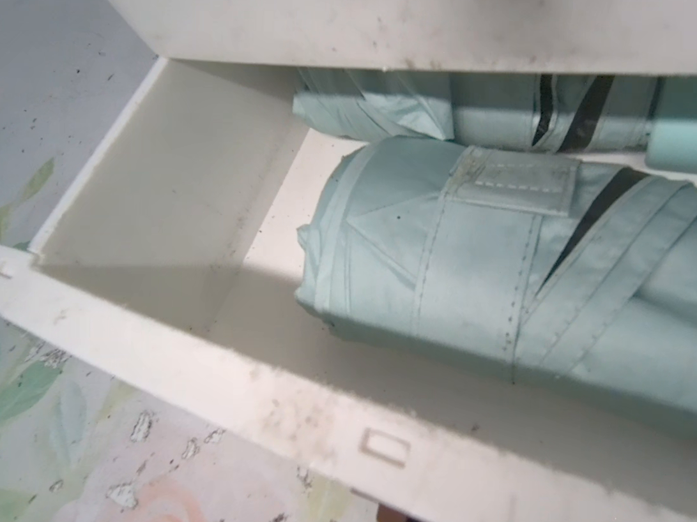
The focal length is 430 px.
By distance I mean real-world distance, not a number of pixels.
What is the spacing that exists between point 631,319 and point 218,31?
13.0cm

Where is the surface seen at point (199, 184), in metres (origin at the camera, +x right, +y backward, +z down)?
(-0.052, -0.171, -0.025)

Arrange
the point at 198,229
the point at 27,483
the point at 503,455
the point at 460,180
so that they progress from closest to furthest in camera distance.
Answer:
the point at 503,455, the point at 460,180, the point at 198,229, the point at 27,483

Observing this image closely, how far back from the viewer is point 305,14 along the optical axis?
114 millimetres

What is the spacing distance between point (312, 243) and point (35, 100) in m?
0.331

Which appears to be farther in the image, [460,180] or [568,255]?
[460,180]

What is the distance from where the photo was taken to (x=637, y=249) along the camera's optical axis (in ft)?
0.290

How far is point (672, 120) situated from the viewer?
115mm

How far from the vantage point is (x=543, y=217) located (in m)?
0.101

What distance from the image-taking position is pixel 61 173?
0.306 m

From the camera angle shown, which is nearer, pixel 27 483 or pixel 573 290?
pixel 573 290

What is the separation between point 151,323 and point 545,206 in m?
0.101

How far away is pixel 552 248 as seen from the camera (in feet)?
0.318

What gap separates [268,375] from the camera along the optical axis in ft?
0.314

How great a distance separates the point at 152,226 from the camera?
0.525 ft

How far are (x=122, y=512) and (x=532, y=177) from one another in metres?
0.190

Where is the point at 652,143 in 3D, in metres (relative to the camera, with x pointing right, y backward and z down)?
(0.094, -0.121, -0.034)

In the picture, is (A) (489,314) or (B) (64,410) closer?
(A) (489,314)

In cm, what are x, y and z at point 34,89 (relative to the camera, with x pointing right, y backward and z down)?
(-22.5, -37.0, -11.6)

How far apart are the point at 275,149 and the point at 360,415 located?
136mm

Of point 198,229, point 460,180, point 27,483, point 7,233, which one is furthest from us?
point 7,233

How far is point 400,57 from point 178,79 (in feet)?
0.278

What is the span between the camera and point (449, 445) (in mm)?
76
